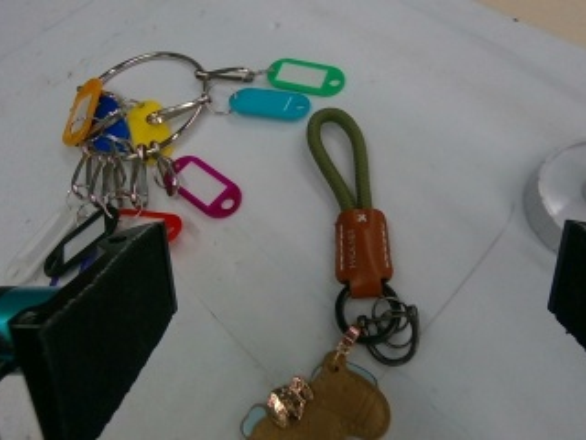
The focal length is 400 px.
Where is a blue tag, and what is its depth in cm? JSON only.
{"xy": [266, 103], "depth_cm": 22.6}
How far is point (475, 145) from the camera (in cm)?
20.3
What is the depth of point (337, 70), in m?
0.23
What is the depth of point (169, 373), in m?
0.17
